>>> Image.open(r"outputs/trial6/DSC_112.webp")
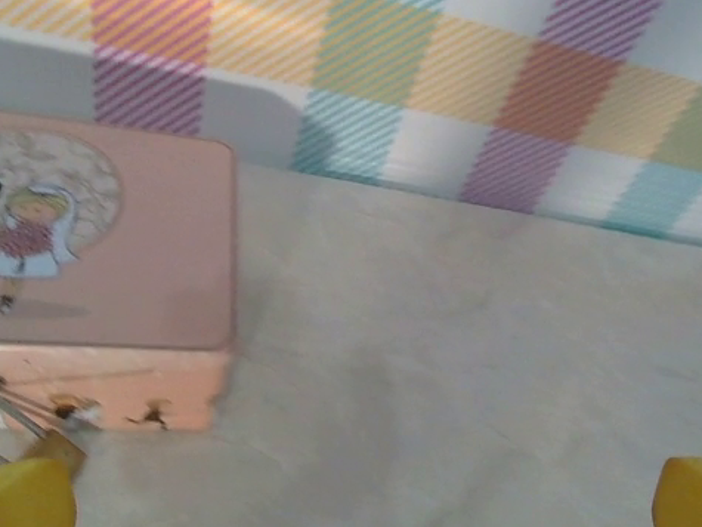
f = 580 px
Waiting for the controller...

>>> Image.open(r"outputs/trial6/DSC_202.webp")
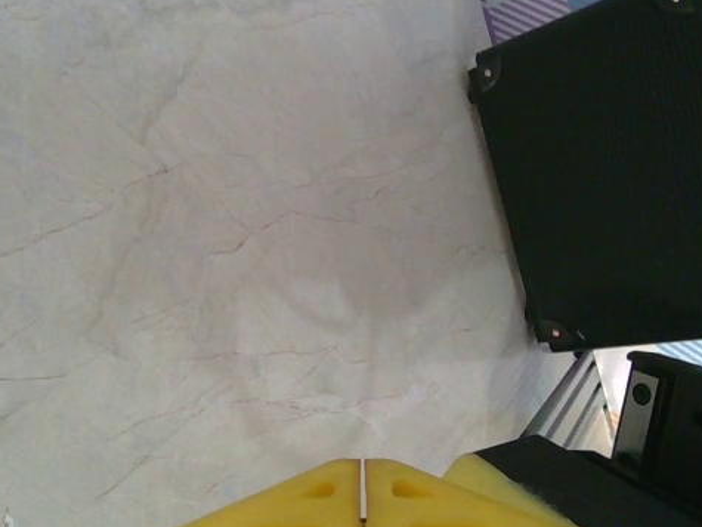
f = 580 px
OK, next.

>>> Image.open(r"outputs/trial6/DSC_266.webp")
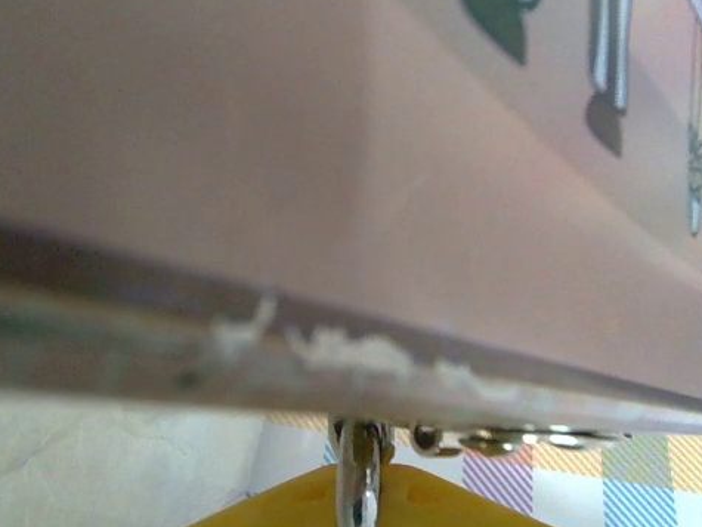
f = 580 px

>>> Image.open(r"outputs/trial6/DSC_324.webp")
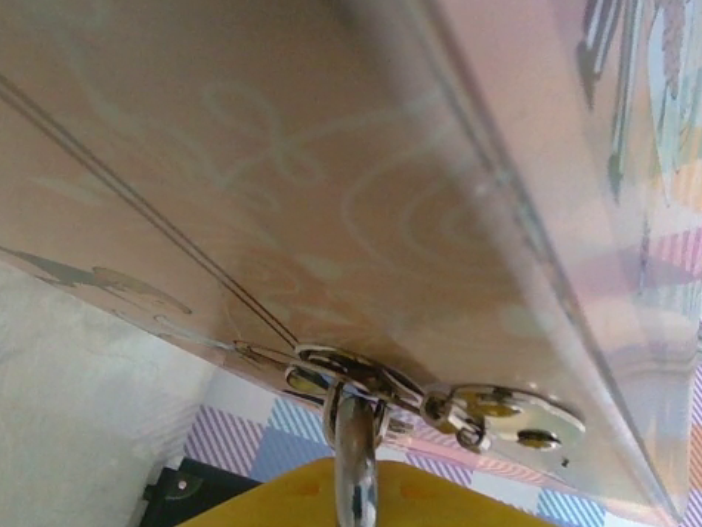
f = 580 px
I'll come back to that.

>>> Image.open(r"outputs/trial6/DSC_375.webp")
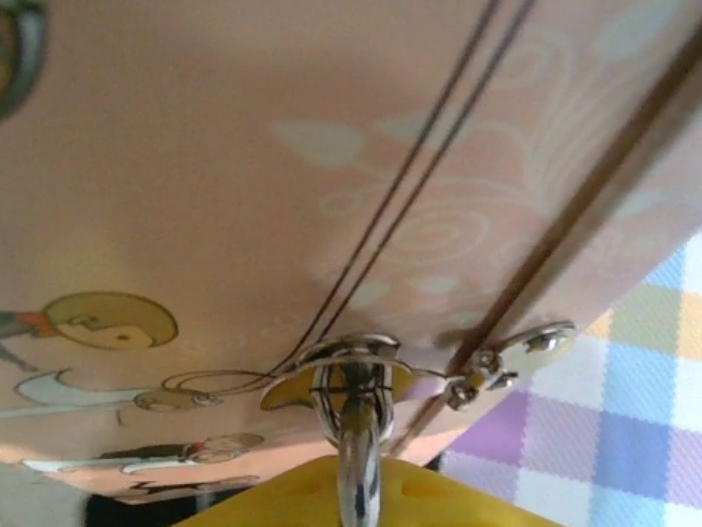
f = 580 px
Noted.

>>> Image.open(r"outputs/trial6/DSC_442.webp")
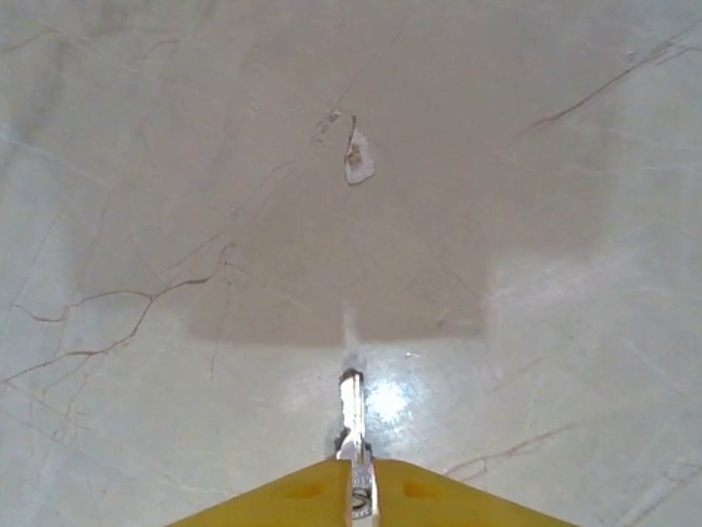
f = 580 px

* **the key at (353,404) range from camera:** 12.0 centimeters
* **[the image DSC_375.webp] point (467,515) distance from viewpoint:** 7.0 centimeters
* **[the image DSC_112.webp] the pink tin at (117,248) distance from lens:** 31.7 centimeters
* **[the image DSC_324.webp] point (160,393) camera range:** 45.3 centimeters
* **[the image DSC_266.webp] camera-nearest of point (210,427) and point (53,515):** point (53,515)
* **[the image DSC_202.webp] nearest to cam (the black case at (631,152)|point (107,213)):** point (107,213)
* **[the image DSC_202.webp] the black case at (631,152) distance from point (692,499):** 40.5 centimeters
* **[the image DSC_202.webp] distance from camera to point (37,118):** 23.4 centimeters
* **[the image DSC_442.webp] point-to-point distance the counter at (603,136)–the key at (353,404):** 7.1 centimeters
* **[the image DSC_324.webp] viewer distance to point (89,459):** 34.1 centimeters
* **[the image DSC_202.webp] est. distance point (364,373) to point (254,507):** 29.7 centimeters
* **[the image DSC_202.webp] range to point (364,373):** 36.6 centimeters
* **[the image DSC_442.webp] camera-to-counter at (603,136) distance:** 10.4 centimeters
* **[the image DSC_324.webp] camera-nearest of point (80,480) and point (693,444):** point (80,480)
